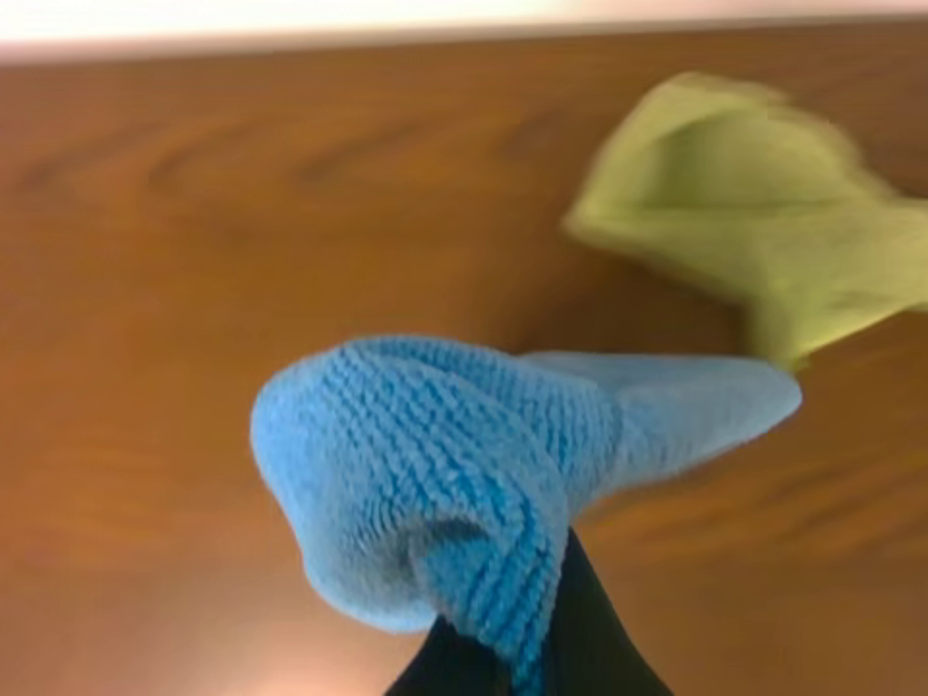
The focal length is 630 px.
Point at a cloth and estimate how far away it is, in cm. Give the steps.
Position in the image: (733, 194)
Edge pixels: (619, 127), (904, 310)
Apparent span = √((904 - 619)² + (310 - 127)²) = 339 px
Physical span ≈ 19.8 cm
Distance from the camera = focal length × physical span / apparent span = 630 × 19.8 / 339 = 36.8 cm
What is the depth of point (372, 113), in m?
0.429
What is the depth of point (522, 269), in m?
0.398
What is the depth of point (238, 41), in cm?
45.0
